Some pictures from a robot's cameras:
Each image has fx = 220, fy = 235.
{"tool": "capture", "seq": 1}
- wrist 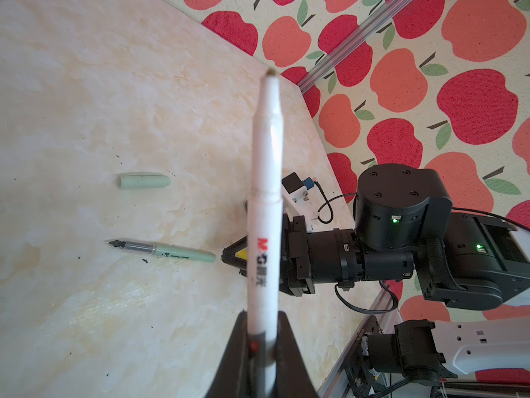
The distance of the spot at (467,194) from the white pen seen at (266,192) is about 0.770 m.
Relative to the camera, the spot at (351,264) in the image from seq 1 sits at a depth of 0.240 m.
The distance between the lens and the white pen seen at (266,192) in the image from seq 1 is 0.062 m.
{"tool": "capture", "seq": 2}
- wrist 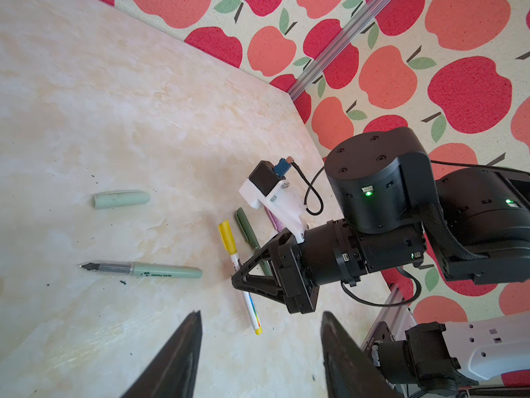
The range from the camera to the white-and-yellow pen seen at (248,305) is 0.294 m.
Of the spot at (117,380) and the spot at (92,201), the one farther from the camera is the spot at (92,201).
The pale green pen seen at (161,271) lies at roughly 0.248 m from the camera.
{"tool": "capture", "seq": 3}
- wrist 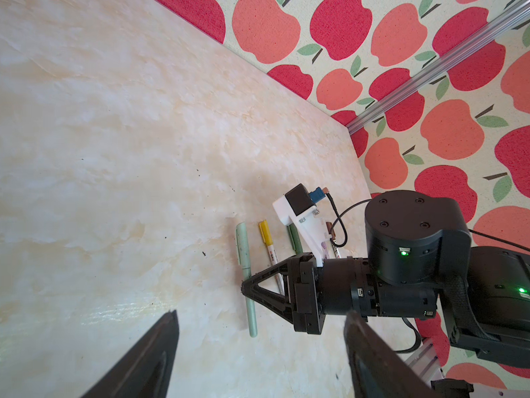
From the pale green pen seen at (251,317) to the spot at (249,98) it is 0.426 m.
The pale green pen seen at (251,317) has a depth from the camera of 0.307 m.
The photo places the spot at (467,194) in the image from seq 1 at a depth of 0.608 m.
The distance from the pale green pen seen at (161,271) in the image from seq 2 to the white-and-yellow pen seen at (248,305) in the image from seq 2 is 0.119 m.
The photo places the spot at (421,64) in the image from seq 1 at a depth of 0.653 m.
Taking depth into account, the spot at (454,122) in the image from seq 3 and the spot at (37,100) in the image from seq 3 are 0.964 m apart.
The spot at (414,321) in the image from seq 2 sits 0.665 m from the camera.
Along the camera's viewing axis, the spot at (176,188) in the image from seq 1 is 0.301 m out.
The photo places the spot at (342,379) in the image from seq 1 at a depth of 0.405 m.
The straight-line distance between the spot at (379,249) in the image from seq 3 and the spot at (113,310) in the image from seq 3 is 0.257 m.
